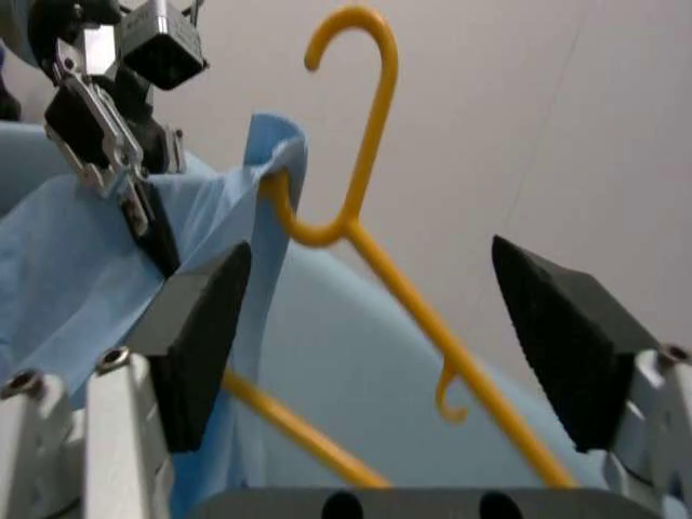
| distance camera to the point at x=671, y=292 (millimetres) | 536 |
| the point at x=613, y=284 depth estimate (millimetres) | 577 |
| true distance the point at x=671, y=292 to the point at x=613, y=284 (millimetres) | 71 |
